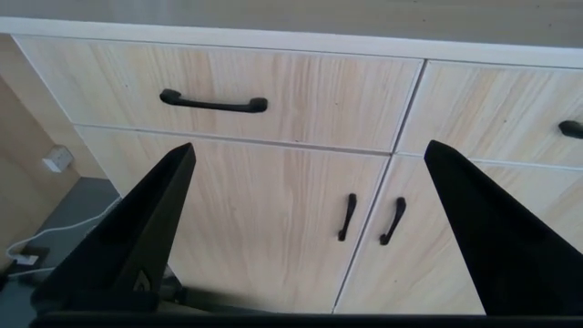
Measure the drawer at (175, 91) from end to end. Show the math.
Physical span ≈ 45.8 cm
Edge pixels: (47, 84), (407, 105)
Apparent span = √((407 - 47)² + (105 - 84)²) = 361 px
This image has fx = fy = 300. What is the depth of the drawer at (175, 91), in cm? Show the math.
Distance = focal length × physical span / apparent span = 300 × 45.8 / 361 = 38.1 cm
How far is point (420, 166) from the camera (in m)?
0.45
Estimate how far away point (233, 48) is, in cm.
31.7
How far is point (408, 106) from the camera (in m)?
0.37
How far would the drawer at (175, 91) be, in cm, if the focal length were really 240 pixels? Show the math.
Distance = focal length × physical span / apparent span = 240 × 45.8 / 361 = 30.4 cm
